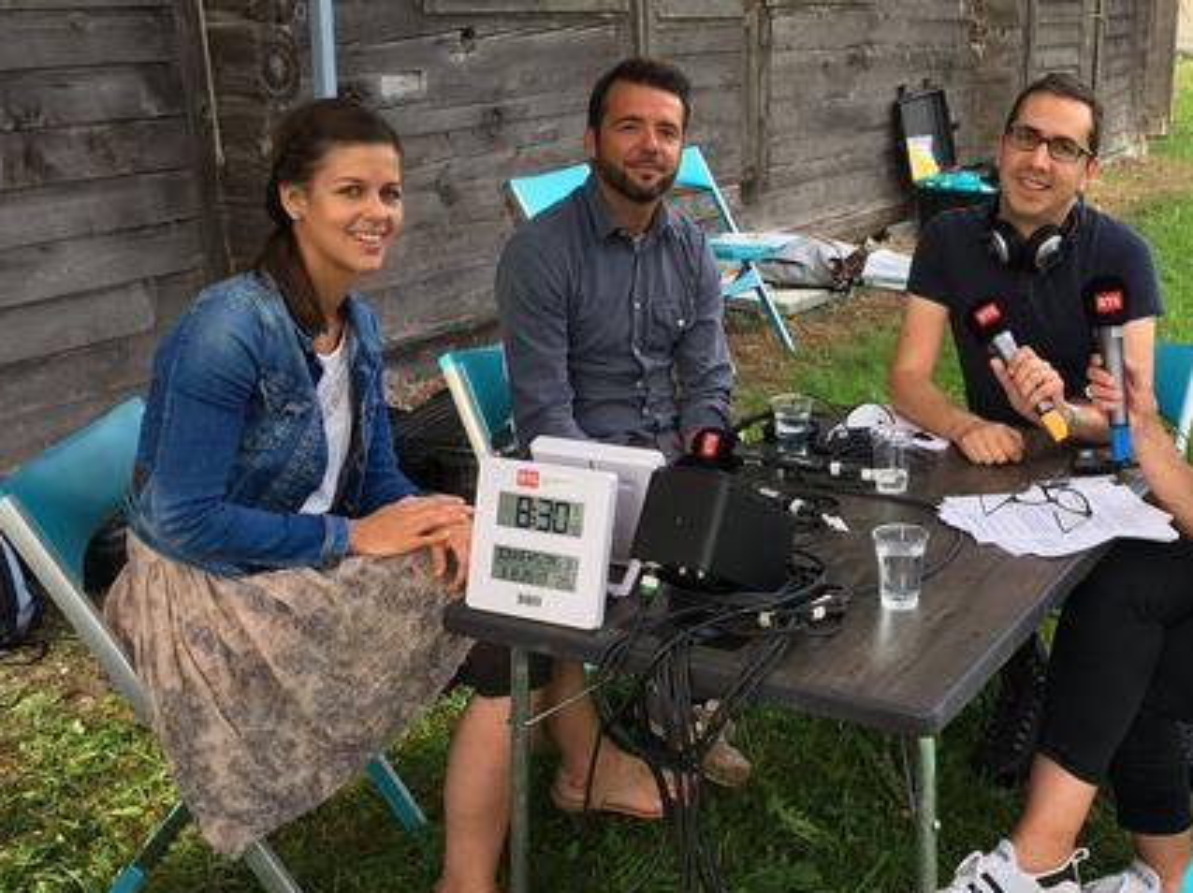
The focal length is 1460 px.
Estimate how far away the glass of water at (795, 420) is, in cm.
302.1
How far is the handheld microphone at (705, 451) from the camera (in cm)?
245.0
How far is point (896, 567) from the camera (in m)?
2.22
